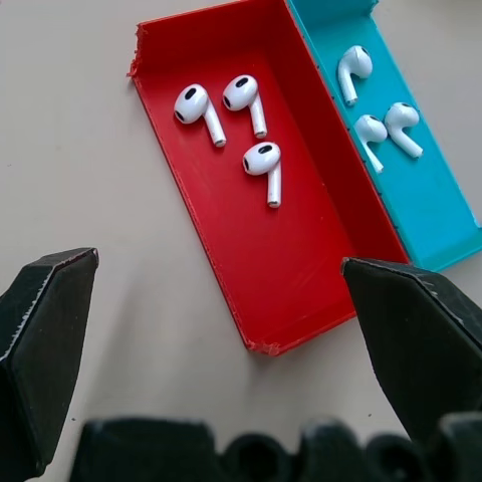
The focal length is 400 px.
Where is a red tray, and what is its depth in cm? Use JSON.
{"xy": [275, 258], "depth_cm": 18.7}
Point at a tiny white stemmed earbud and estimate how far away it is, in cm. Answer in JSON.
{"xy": [355, 62], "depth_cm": 21.1}
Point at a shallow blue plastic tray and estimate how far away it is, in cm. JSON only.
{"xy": [436, 225], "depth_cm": 20.9}
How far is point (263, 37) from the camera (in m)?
0.20
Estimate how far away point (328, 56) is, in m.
0.22
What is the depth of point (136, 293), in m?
0.17
